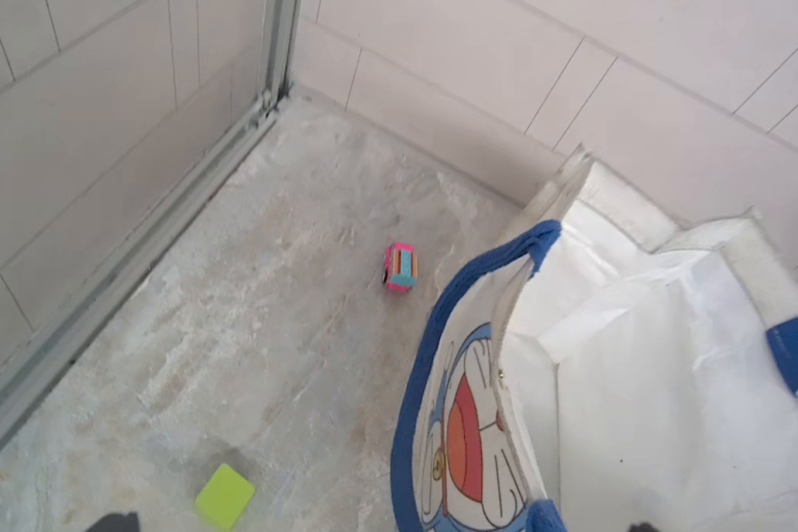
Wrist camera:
How far ahead along the tool axis is the green block from the TCP, in mm?
=> The axial distance from the jaws to the green block is 172 millimetres.
Gripper needs to go left or right to reach the green block?
=> To center on the green block, the arm must translate left.
